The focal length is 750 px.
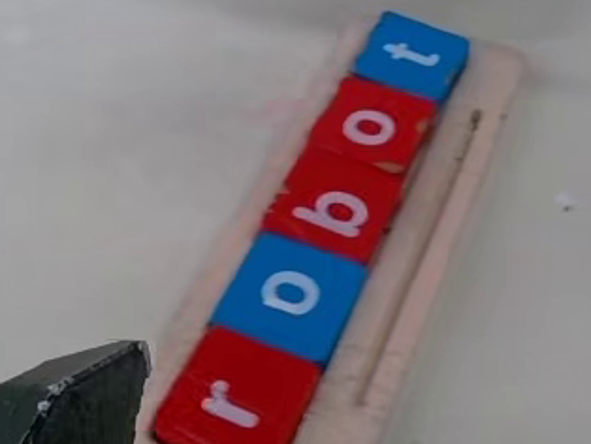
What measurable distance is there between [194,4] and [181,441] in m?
0.153

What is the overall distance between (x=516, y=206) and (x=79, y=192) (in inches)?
4.80

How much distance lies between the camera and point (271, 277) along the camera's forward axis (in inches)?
7.39

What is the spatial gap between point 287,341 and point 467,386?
4.6cm

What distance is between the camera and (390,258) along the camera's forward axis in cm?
19.6

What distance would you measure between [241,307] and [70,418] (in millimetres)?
108

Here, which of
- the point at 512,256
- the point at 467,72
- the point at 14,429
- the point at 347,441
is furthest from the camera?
the point at 467,72

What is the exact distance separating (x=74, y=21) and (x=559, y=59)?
15.8cm

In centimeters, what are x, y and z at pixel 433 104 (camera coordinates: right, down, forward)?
(4.1, -3.5, 22.4)

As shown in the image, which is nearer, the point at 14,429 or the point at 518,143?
the point at 14,429

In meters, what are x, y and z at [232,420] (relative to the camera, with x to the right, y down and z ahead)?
(-0.014, 0.045, 0.166)

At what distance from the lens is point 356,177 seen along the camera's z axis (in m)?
0.207

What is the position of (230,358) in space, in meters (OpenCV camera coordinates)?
(-0.015, 0.033, 0.175)

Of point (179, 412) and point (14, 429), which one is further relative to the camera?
point (179, 412)

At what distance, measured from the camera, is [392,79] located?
230 mm

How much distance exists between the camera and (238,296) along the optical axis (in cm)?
18.4

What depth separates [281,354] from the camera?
175mm

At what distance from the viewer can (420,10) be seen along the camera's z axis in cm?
25.5

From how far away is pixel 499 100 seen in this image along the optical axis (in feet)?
0.763

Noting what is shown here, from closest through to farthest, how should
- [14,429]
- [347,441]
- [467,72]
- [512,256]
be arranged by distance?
[14,429] < [347,441] < [512,256] < [467,72]

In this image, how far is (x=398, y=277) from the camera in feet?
0.634

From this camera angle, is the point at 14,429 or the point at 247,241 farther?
the point at 247,241
